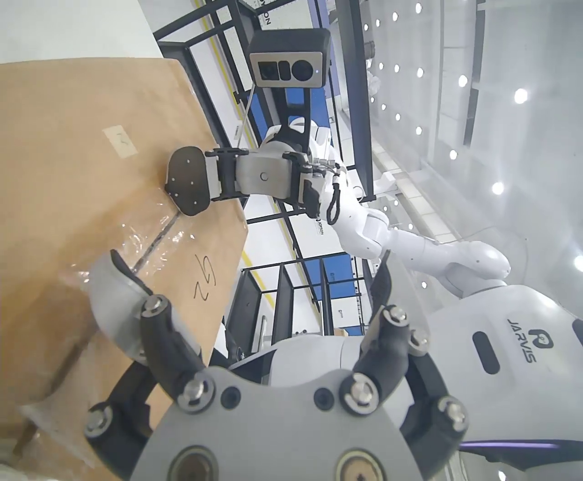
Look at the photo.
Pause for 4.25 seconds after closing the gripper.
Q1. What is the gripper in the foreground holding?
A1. Nothing clearly in its grasp

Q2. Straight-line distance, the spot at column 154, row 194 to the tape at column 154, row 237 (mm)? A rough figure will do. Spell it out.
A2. thirty-five millimetres

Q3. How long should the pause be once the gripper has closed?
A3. 4.25 seconds

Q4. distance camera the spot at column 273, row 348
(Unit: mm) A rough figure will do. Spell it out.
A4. six hundred sixty-six millimetres

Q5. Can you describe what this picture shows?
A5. A wrist view shows a gripper beside a large brown cardboard surface with clear plastic on it, with a white robot body, another arm and gripper, and dark metal racks in a brightly lit hall.

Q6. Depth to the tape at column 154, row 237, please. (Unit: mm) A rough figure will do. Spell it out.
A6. one hundred sixty-two millimetres

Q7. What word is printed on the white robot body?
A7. JARVIS

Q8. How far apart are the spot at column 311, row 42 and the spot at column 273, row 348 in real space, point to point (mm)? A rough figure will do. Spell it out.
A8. six hundred ninety-six millimetres

